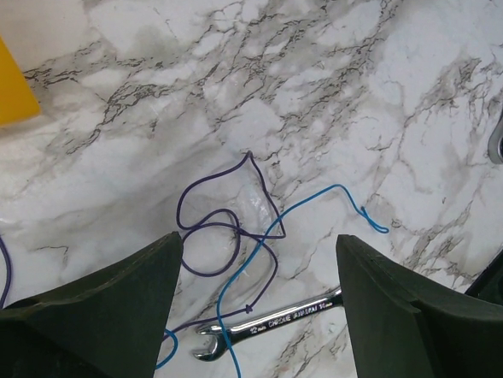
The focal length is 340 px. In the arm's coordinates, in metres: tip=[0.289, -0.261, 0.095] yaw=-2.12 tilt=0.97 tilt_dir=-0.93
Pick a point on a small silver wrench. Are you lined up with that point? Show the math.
Small silver wrench: pixel (243, 330)
Spot straight below the gripper: (208, 229)
Gap right in the picture ≈ 0.026 m
Gap up in the picture ≈ -0.071 m
Picture right, in the arm's axes = (cos(yaw), sin(yaw)) = (cos(-2.12), sin(-2.12)) = (-0.522, -0.853)
Picture up, in the arm's axes = (-sin(yaw), cos(yaw)) = (0.853, -0.522)
Move = gap right * picture right + gap up * picture up = 0.026 * (-0.522, -0.853) + (-0.071) * (0.853, -0.522) = (-0.074, 0.015) m
Goal = tip + move = (0.289, -0.261) + (-0.074, 0.015) = (0.215, -0.246) m
Length of the move = sqrt((-0.074)^2 + 0.015^2) = 0.076 m
Lined up (within 0.02 m)? 0.076 >= 0.02, so no
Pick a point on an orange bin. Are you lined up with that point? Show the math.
Orange bin: pixel (20, 105)
Spot straight below the gripper: (208, 229)
Gap right in the picture ≈ -0.094 m
Gap up in the picture ≈ 0.060 m
Picture right, in the arm's axes = (cos(yaw), sin(yaw)) = (cos(-2.12), sin(-2.12)) = (-0.522, -0.853)
Picture up, in the arm's axes = (-sin(yaw), cos(yaw)) = (0.853, -0.522)
Move = gap right * picture right + gap up * picture up = -0.094 * (-0.522, -0.853) + 0.060 * (0.853, -0.522) = (0.100, 0.049) m
Goal = tip + move = (0.289, -0.261) + (0.100, 0.049) = (0.389, -0.212) m
Length of the move = sqrt(0.100^2 + 0.049^2) = 0.111 m
Lined up (within 0.02 m)? 0.111 >= 0.02, so no
